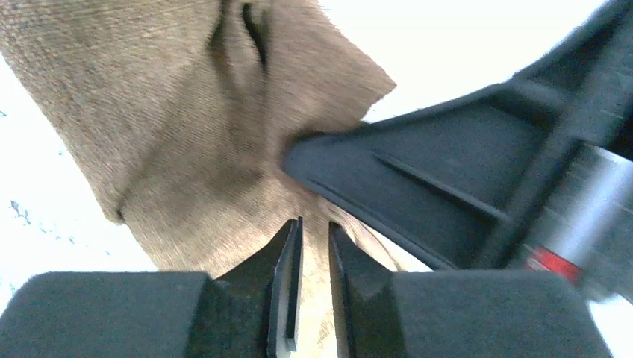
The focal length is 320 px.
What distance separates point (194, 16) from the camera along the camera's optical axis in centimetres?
11.0

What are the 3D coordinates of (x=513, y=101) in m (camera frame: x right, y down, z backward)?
(0.061, -0.025, -0.099)

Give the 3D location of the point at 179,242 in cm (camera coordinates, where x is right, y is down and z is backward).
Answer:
(-5.9, 2.5, -13.7)

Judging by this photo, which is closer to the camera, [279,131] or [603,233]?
[603,233]

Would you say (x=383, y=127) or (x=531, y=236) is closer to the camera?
(x=531, y=236)

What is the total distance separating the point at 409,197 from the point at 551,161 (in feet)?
0.14

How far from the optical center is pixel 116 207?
11.7 centimetres

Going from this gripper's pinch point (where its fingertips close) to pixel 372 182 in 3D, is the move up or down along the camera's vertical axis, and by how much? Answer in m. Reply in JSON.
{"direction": "up", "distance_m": 0.019}

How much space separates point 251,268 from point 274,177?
0.08 metres

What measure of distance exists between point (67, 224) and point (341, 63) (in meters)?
0.11

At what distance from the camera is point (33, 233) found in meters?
0.10

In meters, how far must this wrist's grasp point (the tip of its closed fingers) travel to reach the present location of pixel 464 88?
0.26

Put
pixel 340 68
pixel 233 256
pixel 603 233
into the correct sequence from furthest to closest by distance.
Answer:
pixel 233 256
pixel 340 68
pixel 603 233

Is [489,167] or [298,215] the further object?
[298,215]

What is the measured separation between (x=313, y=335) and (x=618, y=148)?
0.758 feet

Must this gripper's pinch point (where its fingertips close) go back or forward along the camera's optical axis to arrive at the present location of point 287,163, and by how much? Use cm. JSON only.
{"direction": "back", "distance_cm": 2.4}

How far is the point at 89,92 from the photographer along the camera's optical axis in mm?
97

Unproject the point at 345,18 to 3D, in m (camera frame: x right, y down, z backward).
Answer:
(0.015, -0.090, -0.174)

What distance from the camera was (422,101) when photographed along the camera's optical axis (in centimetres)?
26.7

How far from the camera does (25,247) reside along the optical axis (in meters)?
0.10

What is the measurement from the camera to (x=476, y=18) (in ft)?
0.96

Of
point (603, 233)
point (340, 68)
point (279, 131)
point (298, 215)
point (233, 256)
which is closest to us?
point (603, 233)

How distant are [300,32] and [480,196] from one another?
7.8 centimetres

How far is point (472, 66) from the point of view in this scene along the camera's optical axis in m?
0.32

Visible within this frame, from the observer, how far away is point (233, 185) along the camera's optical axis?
0.484 feet

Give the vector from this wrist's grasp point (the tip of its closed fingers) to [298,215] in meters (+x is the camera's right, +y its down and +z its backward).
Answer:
(-0.009, 0.000, -0.037)
